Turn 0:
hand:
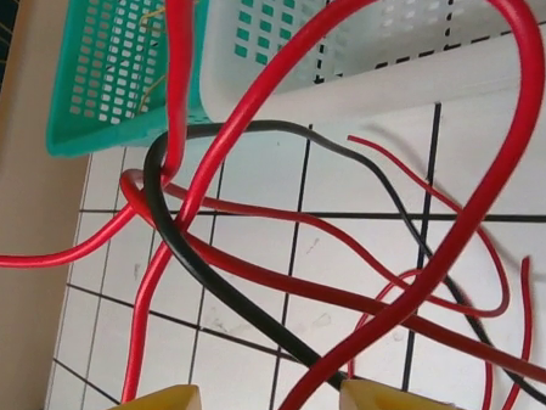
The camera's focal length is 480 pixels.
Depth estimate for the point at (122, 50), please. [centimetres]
Around 50.9 cm.
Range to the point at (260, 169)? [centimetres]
Around 38.9 cm.
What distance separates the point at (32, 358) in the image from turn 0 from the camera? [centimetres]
Around 65.8 cm.
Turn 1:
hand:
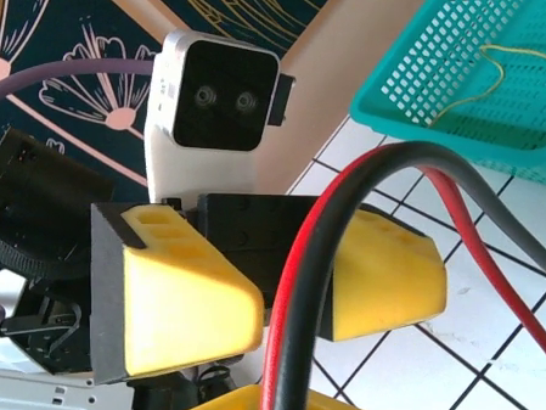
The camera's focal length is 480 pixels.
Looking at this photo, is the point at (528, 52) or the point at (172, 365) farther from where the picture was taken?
The point at (528, 52).
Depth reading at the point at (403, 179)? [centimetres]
Around 58.4 cm.
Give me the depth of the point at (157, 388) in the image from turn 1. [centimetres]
Around 45.3 cm.
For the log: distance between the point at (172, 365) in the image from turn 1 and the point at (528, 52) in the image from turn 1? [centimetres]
Around 55.7 cm.
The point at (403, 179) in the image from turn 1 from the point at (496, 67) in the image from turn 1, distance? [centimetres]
Around 16.5 cm.
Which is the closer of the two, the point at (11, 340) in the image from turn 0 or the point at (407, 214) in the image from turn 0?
The point at (407, 214) in the image from turn 0.
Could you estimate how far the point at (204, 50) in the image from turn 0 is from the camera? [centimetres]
Around 28.0 cm.
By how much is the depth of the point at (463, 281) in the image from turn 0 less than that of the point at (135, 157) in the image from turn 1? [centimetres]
44.4 cm.
